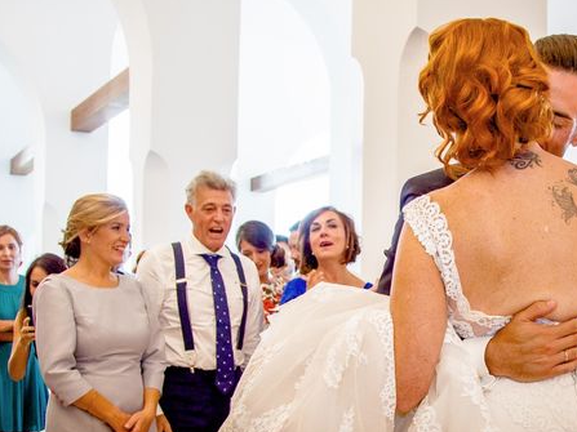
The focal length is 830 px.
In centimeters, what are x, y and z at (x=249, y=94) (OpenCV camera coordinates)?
(-62, -193, 1313)

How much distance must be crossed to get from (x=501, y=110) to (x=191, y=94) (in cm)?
377

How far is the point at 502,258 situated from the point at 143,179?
3788 millimetres

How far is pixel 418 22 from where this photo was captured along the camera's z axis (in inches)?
137

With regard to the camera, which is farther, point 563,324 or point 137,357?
point 137,357

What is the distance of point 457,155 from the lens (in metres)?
1.65

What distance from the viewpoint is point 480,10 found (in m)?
3.65

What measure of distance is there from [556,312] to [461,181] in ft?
1.03

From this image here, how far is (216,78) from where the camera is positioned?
17.2ft

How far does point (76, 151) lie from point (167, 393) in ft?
17.5

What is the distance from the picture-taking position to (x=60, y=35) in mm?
8221

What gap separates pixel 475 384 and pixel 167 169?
3.71m

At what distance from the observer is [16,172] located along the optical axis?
11.4 meters

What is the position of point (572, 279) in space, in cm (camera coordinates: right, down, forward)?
(56, 12, 166)

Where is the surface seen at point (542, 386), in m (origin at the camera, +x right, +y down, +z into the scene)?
(0.50, 0.34, 1.67)

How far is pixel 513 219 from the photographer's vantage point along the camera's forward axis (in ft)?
5.31

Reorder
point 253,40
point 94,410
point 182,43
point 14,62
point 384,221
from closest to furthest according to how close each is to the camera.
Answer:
point 94,410 → point 384,221 → point 182,43 → point 14,62 → point 253,40

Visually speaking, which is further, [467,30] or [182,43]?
[182,43]

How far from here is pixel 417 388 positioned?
64.0 inches

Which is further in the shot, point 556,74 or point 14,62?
point 14,62

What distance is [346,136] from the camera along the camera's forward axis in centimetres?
846

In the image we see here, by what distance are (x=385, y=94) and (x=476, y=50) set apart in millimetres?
2060

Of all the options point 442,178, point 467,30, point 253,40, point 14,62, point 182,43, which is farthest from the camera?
point 253,40
